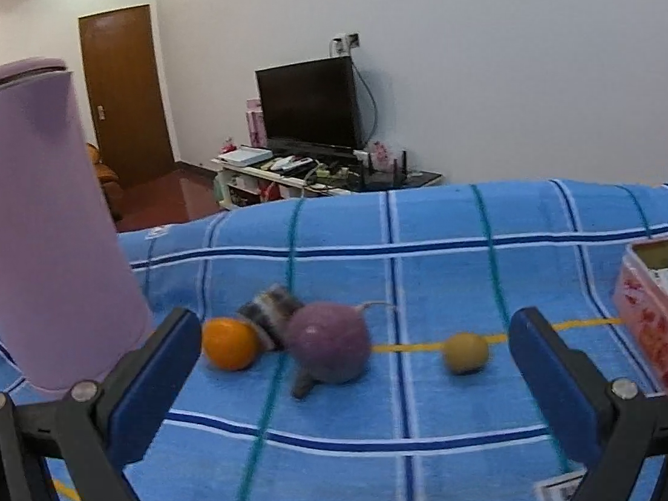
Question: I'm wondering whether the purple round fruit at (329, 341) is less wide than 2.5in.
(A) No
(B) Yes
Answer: (B)

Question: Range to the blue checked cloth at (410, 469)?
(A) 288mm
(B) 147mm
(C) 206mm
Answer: (B)

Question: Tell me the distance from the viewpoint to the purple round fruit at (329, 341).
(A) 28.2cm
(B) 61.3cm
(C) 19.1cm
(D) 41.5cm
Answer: (C)

